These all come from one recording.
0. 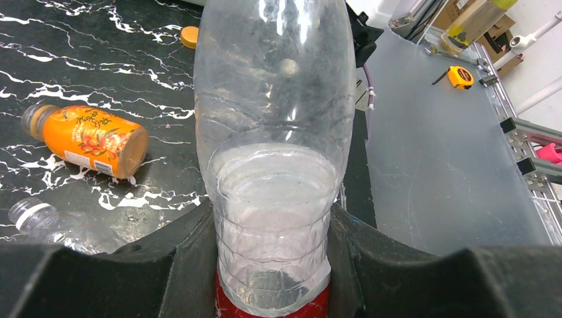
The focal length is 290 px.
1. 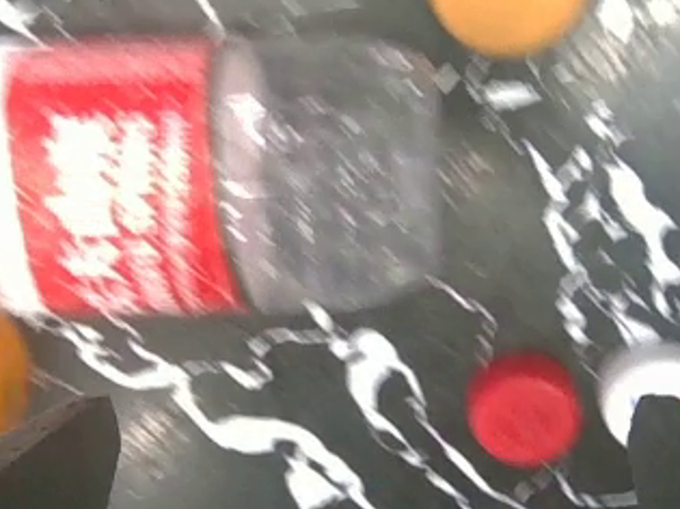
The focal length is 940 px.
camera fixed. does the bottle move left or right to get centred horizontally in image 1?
right
